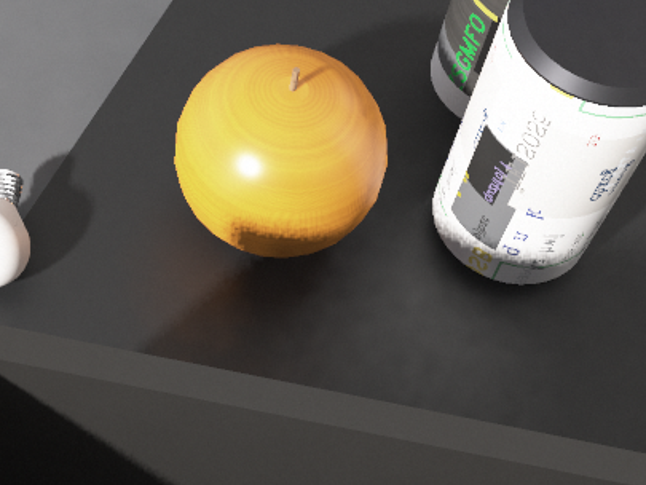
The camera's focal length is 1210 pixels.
Query: Which has the lower depth value, the can seen at (562, 115) or point (281, 315)?
Result: The can seen at (562, 115) is closer.
Query: Give the 3D distance separating point (31, 428) and the can seen at (562, 115). Report lengths in centimetres.
Result: Roughly 20cm in a straight line.
Query: please estimate depth for point (523, 77)
Report lengths in centimetres.
Result: About 41cm.
Query: Quick one: depth of point (273, 366)? Report lengths in centimetres.
Result: Close to 46cm.
Query: Compute the depth of point (492, 98) in camera coordinates. Report lengths in centimetres.
Result: The camera is 43cm from point (492, 98).
Query: Where along the depth axis is point (31, 428), counting from the camera? Report lengths in centimetres.
Result: It's about 35cm away.
